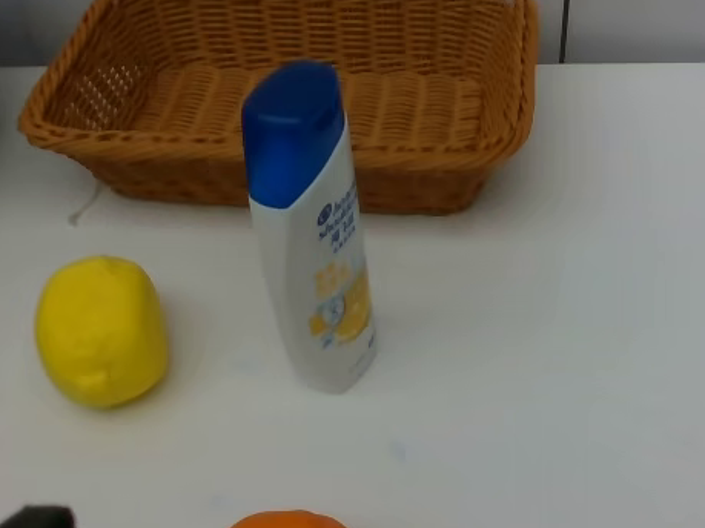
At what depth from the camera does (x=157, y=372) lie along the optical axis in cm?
47.4

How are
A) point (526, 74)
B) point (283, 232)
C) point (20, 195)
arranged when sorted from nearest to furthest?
1. point (283, 232)
2. point (526, 74)
3. point (20, 195)

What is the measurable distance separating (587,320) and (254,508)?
199 millimetres

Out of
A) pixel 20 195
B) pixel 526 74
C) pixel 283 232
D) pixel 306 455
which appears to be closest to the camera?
pixel 283 232

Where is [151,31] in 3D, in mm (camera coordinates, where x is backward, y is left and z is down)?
(-657, 137, -159)

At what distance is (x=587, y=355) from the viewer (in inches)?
18.50

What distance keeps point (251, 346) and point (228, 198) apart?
10.9cm

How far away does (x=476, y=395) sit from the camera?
18.12 inches

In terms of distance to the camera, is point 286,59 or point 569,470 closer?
point 569,470

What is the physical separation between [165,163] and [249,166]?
0.17 metres

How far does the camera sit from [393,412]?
459mm

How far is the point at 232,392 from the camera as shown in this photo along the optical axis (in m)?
0.48

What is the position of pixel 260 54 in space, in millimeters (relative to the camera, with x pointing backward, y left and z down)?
(-662, 64, -146)

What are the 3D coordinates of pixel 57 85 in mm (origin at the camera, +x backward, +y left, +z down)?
(-565, 173, -105)

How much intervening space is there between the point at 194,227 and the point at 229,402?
0.14 m

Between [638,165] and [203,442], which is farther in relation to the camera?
[638,165]

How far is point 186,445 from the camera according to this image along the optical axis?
45.9 cm

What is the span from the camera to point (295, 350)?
1.468ft

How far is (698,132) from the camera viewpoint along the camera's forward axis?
22.96 inches

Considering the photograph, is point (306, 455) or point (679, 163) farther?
point (679, 163)

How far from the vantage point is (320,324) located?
43.0cm

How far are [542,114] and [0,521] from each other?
0.40 meters

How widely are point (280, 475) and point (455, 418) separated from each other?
90mm
